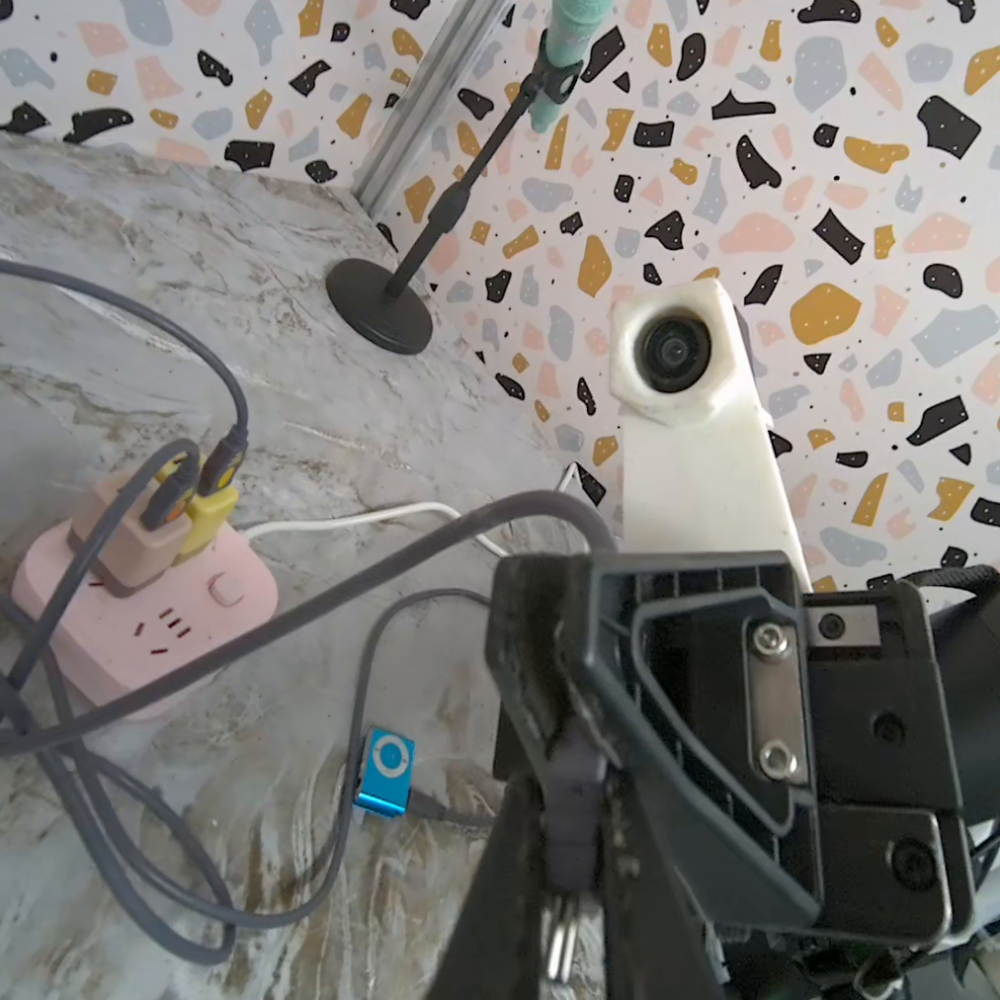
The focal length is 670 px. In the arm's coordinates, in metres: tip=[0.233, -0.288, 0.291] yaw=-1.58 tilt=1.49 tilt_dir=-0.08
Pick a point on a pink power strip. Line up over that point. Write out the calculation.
Pink power strip: at (143, 638)
Where the gripper would land: (568, 807)
Gap right in the picture ~ -0.056 m
Gap up in the picture ~ 0.160 m
Picture right, in the arm's axes = (cos(yaw), sin(yaw)) = (cos(-1.58), sin(-1.58)) = (-0.009, -1.000)
Picture up, in the arm's axes = (-sin(yaw), cos(yaw)) = (1.000, -0.009)
Move = gap right * picture right + gap up * picture up = -0.056 * (-0.009, -1.000) + 0.160 * (1.000, -0.009) = (0.161, 0.055) m
Goal = tip + move = (0.233, -0.288) + (0.161, 0.055) = (0.394, -0.233) m
Distance to move = sqrt(0.161**2 + 0.055**2) = 0.170 m
Lined up to begin with (within 0.02 m)? 0.170 >= 0.02, so no
